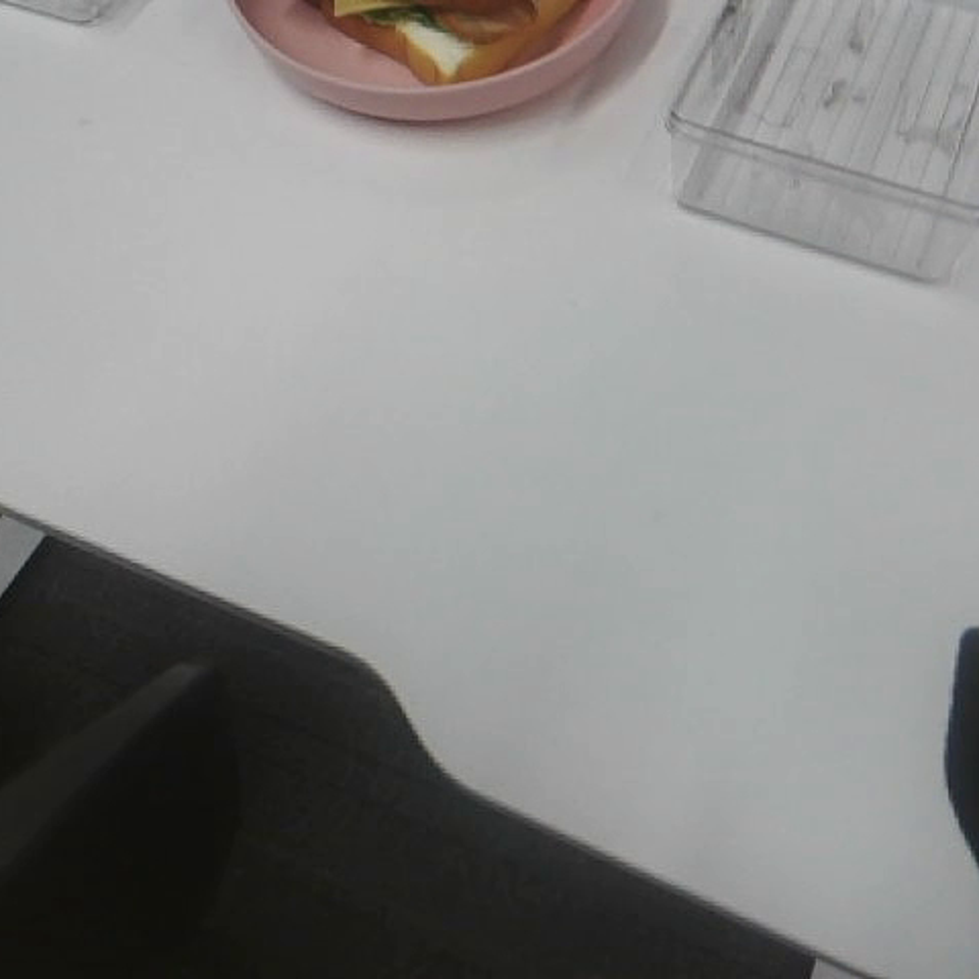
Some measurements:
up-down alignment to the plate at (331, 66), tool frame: Up by 7.0 cm
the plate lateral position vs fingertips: Left by 10.5 cm
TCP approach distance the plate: 41.7 cm
